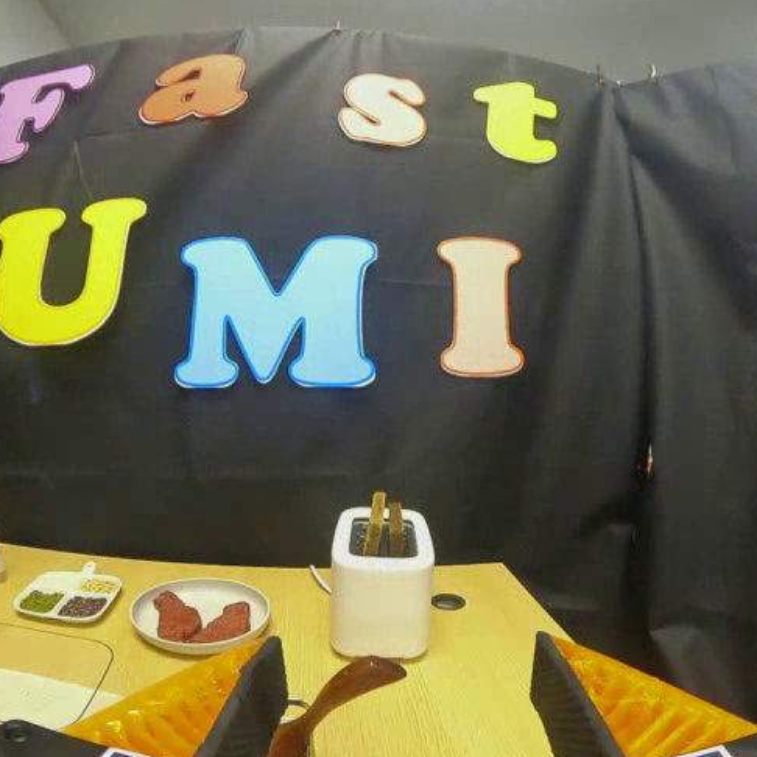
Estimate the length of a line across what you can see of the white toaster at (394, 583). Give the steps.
Real size: about 12.0 cm
Endpoints: (332, 581), (432, 585)
Apparent size = sqrt((432 - 332)^2 + (585 - 581)^2) = 100 px
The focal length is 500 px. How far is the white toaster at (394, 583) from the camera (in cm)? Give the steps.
Depth = focal length * real size / apparent size = 500 * 12.0 / 100 = 60.0 cm
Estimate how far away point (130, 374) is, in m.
0.82
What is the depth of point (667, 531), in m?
0.90
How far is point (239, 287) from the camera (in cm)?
83.4
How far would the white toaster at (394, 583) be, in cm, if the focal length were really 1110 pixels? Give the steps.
Depth = focal length * real size / apparent size = 1110 * 12.0 / 100 = 133.2 cm
